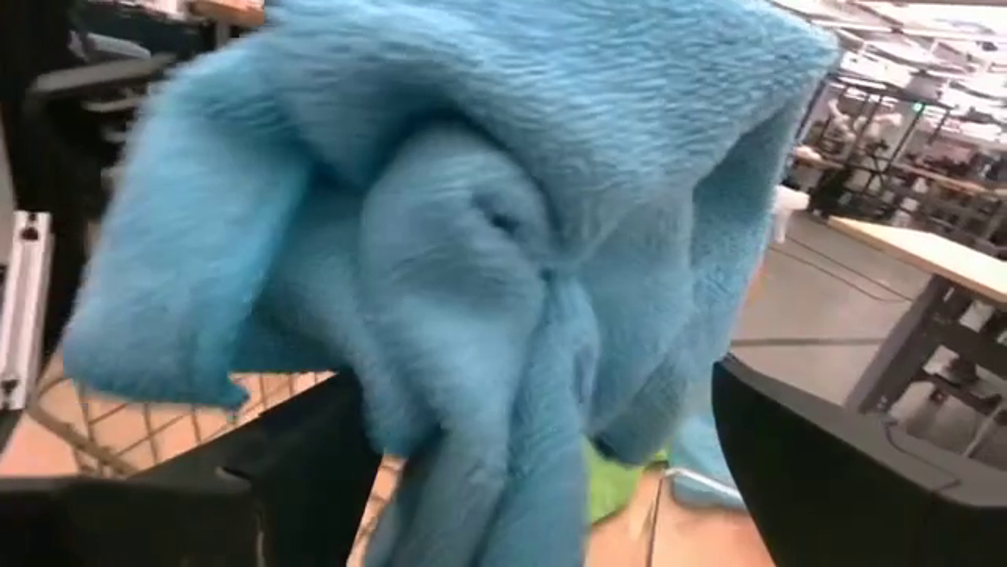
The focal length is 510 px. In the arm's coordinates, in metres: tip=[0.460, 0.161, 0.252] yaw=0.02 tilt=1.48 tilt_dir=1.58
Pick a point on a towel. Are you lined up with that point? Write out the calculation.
Towel: at (471, 237)
Spot straight below the gripper: (556, 372)
Error right in the image ≈ -0.023 m
Error up in the image ≈ -0.012 m (measured parallel to the ground, though from here the point appears above the landing spot)
Image right, in the arm's axes = (cos(yaw), sin(yaw)) = (cos(0.02), sin(0.02)) = (1.000, 0.020)
Image up, in the arm's axes = (-sin(yaw), cos(yaw)) = (-0.020, 1.000)
Move = error right · image right + error up · image up = -0.023 · (1.000, 0.020) + (-0.012) · (-0.020, 1.000) = (-0.023, -0.012) m
Target = tip + move = (0.460, 0.161) + (-0.023, -0.012) = (0.437, 0.149) m
Length of the move = √((-0.023)² + (-0.012)²) = 0.026 m
Lined up (within 0.02 m)? 0.026 ≥ 0.02, so no
